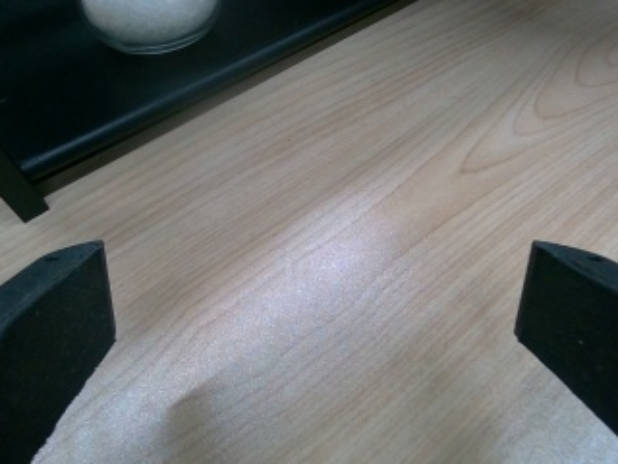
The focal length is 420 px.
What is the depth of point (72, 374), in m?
0.075
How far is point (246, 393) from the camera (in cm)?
10.9
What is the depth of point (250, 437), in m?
0.103
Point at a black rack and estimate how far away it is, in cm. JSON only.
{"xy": [29, 93], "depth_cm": 18.0}
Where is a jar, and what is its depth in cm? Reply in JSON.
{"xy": [143, 26], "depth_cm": 17.9}
